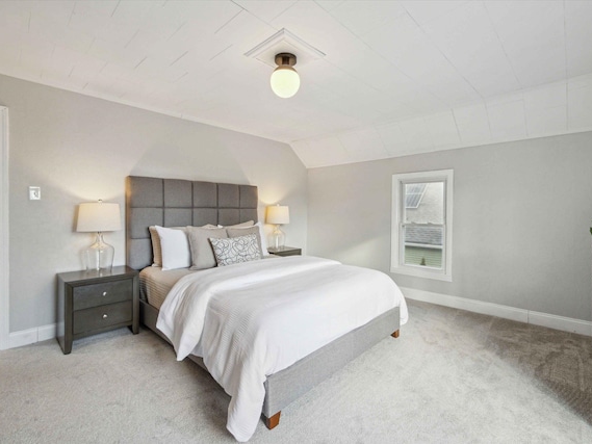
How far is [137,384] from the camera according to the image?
7.21 ft

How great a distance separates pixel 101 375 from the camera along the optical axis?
230cm

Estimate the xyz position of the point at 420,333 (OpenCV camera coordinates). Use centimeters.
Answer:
(128, 114, 310)

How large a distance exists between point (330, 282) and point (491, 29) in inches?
81.7

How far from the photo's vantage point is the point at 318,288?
233 centimetres

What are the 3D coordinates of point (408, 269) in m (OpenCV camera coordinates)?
(1.60, 0.68, 4.32)

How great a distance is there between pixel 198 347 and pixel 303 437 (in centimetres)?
94

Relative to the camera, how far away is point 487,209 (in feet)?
11.9

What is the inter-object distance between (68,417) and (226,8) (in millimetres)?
2650

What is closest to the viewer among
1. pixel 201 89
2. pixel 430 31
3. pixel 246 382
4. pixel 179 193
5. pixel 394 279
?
pixel 246 382

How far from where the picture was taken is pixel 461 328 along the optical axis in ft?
10.6

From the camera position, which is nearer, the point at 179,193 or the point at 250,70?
the point at 250,70

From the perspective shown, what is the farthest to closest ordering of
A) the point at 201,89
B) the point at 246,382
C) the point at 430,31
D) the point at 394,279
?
the point at 394,279, the point at 201,89, the point at 430,31, the point at 246,382

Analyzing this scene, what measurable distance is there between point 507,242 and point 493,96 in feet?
5.36

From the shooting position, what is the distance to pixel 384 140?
4.24 meters

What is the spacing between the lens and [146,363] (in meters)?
2.48

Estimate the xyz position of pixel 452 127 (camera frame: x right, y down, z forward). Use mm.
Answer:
(1874, -1136, 3630)

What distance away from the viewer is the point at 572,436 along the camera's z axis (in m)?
1.72

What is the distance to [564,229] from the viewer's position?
3.14 meters

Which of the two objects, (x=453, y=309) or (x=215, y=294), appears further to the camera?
(x=453, y=309)

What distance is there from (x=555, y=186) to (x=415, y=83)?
1.90m

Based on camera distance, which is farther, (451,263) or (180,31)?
(451,263)

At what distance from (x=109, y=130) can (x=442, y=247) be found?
167 inches
